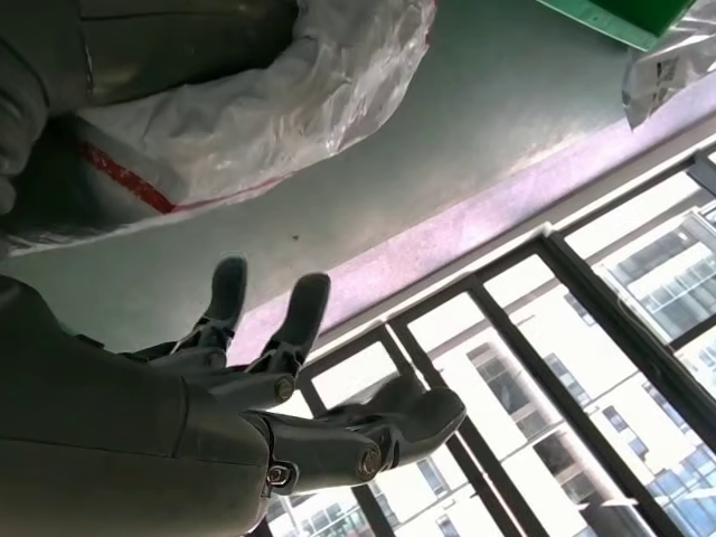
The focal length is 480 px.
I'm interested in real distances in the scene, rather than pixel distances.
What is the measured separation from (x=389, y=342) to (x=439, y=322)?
1.232 ft

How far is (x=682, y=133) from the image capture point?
11.592 feet

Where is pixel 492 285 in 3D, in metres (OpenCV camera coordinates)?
(0.944, 0.123, 3.439)

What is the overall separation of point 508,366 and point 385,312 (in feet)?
2.852

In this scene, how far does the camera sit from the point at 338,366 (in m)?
3.106

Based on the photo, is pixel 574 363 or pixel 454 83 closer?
pixel 454 83

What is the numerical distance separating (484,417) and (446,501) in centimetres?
54.3

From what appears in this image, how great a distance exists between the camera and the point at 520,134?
75.6 centimetres

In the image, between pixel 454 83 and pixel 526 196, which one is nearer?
pixel 454 83

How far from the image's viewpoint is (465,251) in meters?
3.215

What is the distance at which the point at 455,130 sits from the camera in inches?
25.55

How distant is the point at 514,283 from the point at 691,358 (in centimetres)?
119.8

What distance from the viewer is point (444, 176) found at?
72.6 centimetres

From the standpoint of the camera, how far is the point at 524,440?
290.0cm

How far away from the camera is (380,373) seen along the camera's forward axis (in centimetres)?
307.8

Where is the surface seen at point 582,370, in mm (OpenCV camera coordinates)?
(1424, 653, 3114)
